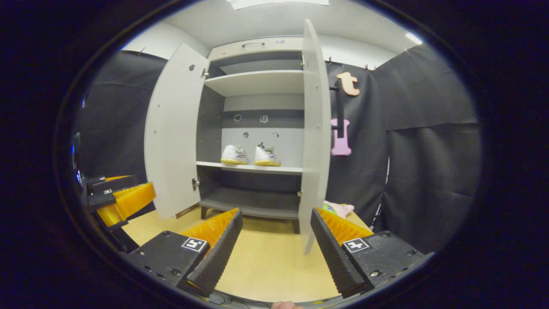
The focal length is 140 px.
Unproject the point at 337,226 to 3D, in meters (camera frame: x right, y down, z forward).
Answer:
(0.056, 0.070, 0.101)

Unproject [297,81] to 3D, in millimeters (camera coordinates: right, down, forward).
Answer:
(101, -420, 562)

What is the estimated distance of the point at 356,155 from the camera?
927mm

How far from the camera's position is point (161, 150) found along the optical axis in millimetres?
341

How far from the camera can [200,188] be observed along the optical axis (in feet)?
1.846

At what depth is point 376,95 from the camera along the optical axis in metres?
0.854

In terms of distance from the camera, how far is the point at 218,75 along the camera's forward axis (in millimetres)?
615

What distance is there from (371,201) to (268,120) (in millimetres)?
1106

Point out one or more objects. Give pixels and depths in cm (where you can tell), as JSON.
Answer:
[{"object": "soft toy", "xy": [336, 209], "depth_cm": 63.7}, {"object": "bare wooden table", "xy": [265, 265]}, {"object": "shoe cabinet", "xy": [257, 47]}]

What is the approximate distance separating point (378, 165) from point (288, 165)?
30.76 inches

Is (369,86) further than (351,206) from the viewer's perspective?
Yes

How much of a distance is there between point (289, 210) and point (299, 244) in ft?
0.566

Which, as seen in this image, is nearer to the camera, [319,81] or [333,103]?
[319,81]

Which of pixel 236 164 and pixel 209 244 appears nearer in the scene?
pixel 209 244

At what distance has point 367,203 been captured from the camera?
3.053 ft

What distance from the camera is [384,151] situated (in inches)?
34.24

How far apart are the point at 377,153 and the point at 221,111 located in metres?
1.197

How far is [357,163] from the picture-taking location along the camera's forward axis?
0.930 metres
